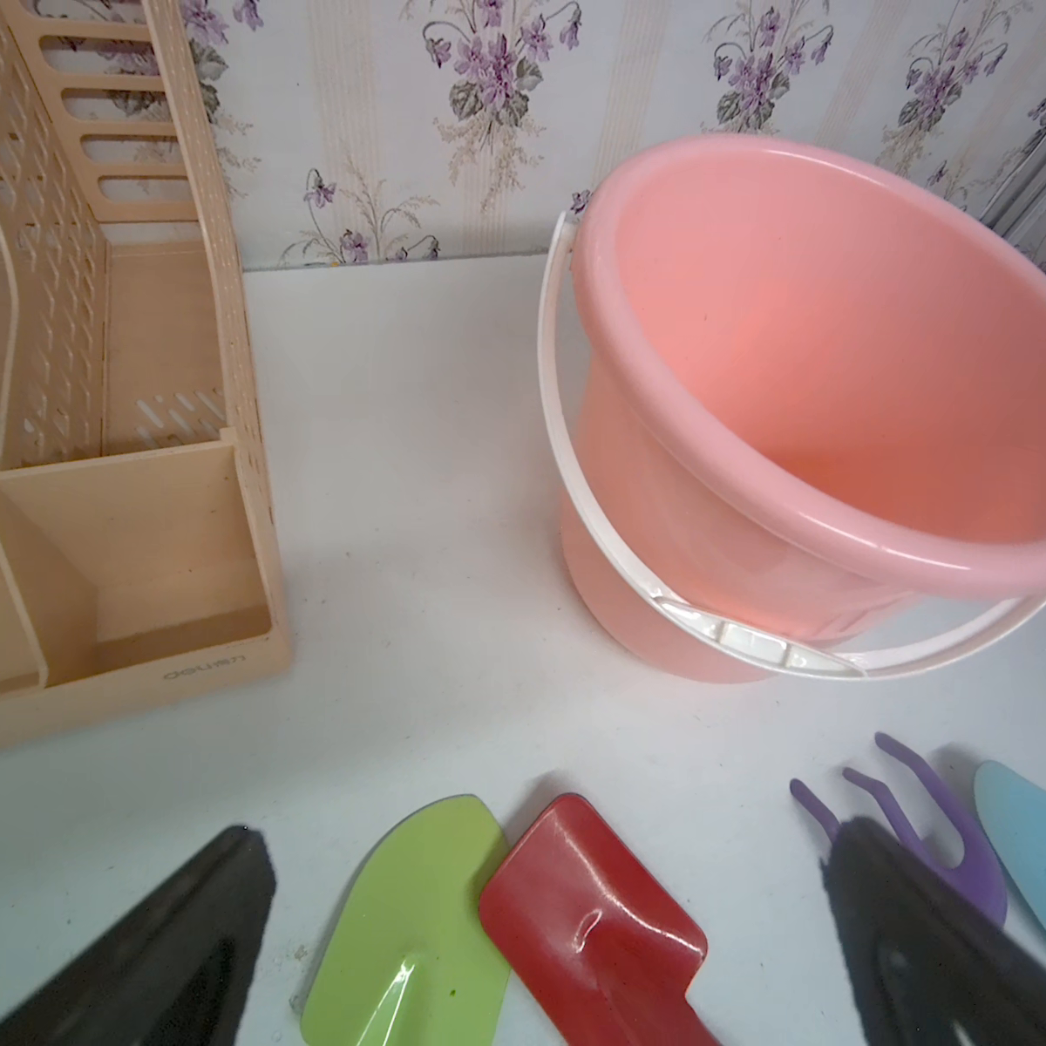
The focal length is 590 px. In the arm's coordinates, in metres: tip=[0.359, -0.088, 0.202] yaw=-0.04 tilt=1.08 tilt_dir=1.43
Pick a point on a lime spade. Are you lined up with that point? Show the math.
Lime spade: at (405, 932)
Spot straight below the gripper: (472, 910)
Gap right in the image: about -0.026 m
Gap up in the image: about -0.007 m
Image right, in the arm's axes = (cos(yaw), sin(yaw)) = (cos(-0.04), sin(-0.04)) = (0.999, -0.040)
Image up, in the arm's axes = (-sin(yaw), cos(yaw)) = (0.040, 0.999)
Move = gap right * image right + gap up * image up = -0.026 * (0.999, -0.040) + (-0.007) * (0.040, 0.999) = (-0.026, -0.006) m
Goal = tip + move = (0.359, -0.088) + (-0.026, -0.006) = (0.333, -0.094) m
Length of the move = sqrt((-0.026)^2 + (-0.006)^2) = 0.027 m
Lined up (within 0.02 m)? 0.027 >= 0.02, so no
